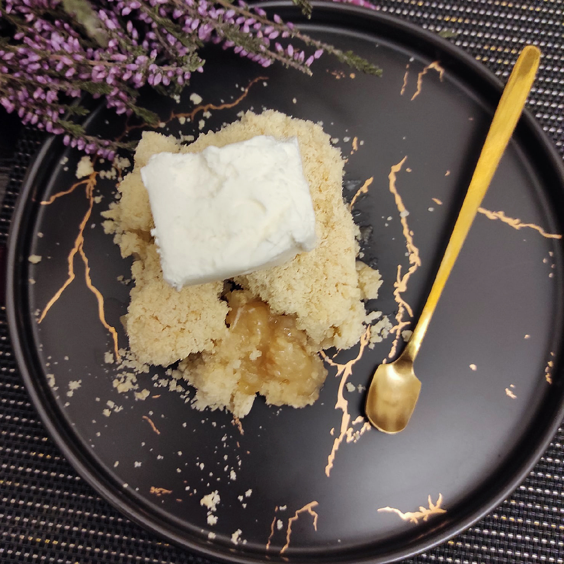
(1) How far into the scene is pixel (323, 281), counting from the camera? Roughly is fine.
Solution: 19 cm
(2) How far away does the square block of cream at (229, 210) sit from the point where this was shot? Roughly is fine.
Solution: 17 cm
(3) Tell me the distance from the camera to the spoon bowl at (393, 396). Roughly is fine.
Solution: 20 cm
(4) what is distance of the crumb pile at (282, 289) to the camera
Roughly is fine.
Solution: 19 cm
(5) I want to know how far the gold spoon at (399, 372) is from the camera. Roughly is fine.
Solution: 20 cm
